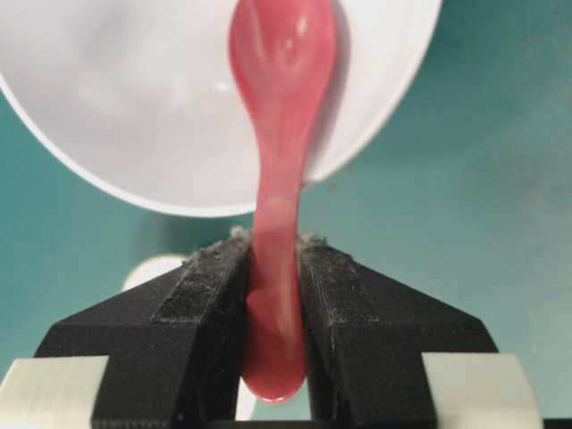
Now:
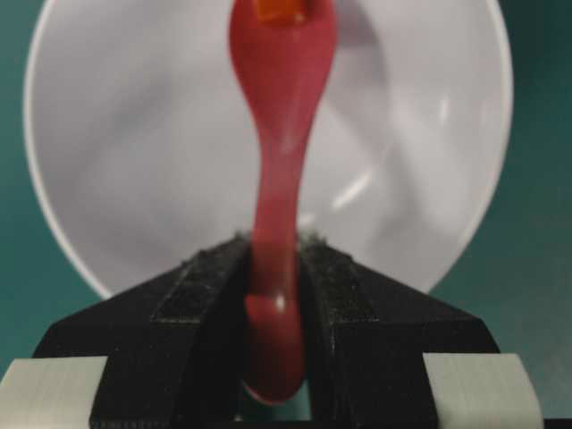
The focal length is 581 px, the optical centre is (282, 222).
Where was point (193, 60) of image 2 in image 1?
out of view
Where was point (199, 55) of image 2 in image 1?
out of view
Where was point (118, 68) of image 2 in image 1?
out of view
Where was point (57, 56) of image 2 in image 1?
out of view
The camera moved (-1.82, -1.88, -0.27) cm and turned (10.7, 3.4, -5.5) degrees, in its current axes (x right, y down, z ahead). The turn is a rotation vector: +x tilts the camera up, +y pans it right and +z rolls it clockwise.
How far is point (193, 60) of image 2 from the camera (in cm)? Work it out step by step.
In image 1: out of view, so can't triangulate
Depth ≈ 23.5 cm
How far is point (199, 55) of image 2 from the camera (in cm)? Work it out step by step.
In image 1: out of view, so can't triangulate
Depth ≈ 23.5 cm
